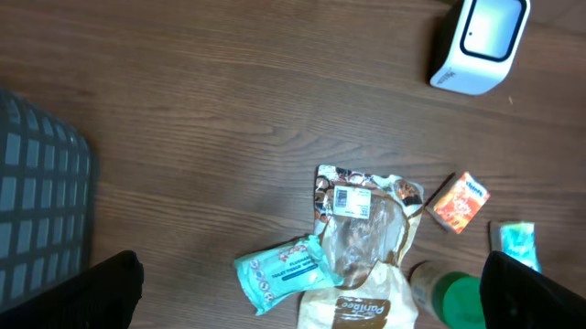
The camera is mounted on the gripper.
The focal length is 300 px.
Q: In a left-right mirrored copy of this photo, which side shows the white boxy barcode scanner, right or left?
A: Left.
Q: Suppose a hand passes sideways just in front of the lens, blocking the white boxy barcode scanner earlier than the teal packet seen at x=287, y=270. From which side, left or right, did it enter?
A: Right.
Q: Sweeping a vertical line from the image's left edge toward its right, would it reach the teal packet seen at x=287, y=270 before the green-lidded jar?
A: Yes.
